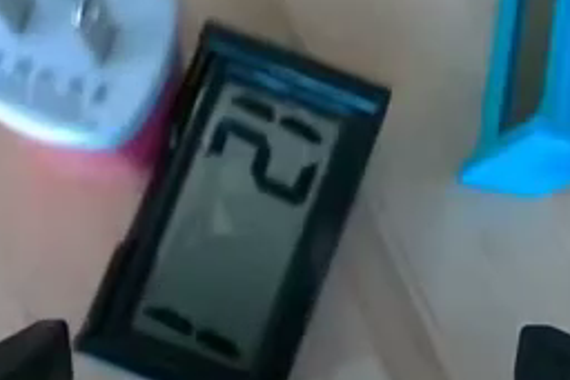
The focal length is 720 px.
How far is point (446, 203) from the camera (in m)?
0.139
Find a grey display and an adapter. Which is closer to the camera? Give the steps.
Grey display: pixel (248, 194), depth ≈ 12.6 cm
Adapter: pixel (65, 45), depth ≈ 10.4 cm
Comparison: 10.4 < 12.6
Closer to the camera: adapter
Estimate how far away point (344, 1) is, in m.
0.142
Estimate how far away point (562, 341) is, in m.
0.099
